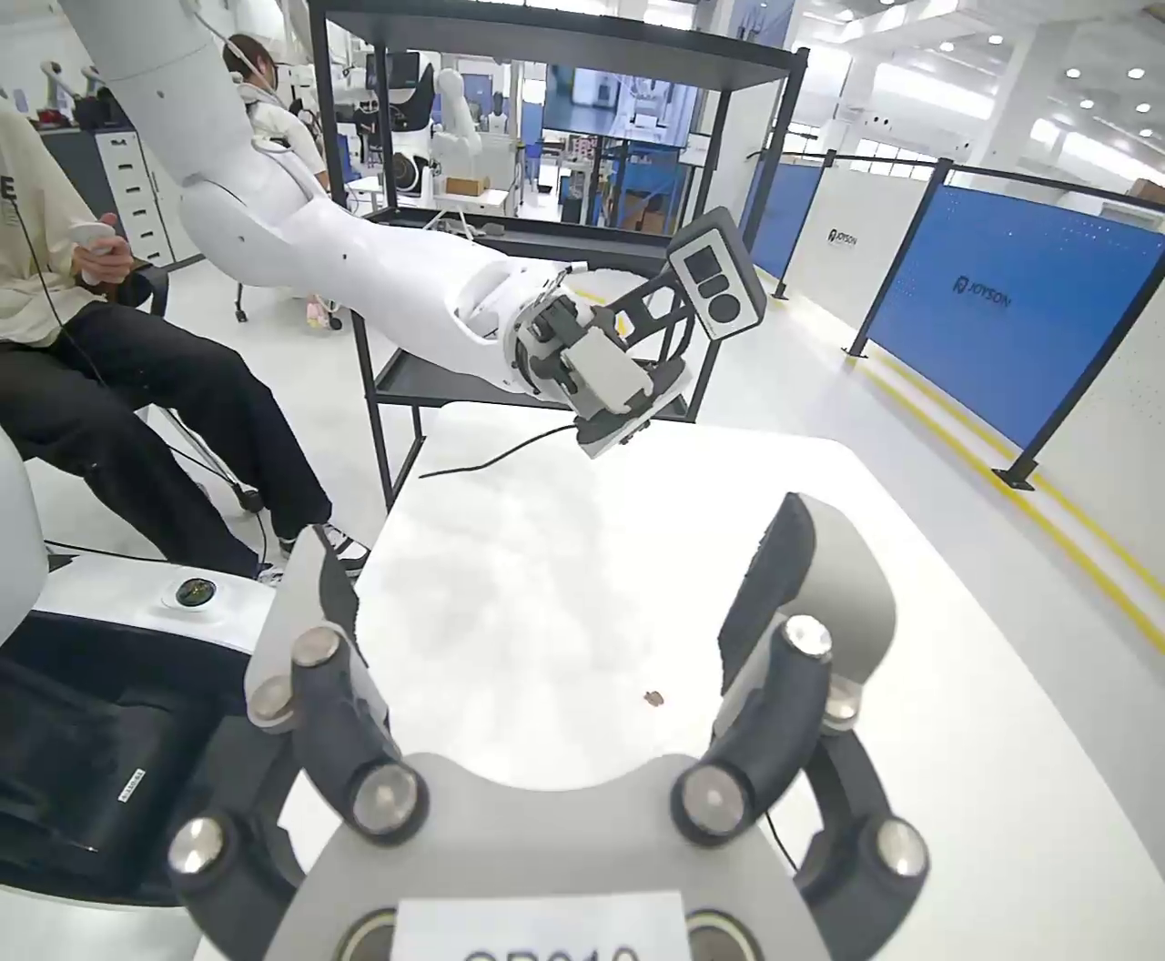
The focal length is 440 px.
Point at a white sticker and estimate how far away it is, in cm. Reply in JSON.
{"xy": [608, 925], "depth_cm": 4.9}
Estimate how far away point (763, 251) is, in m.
3.388
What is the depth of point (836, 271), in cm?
265.7
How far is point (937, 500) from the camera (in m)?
1.586
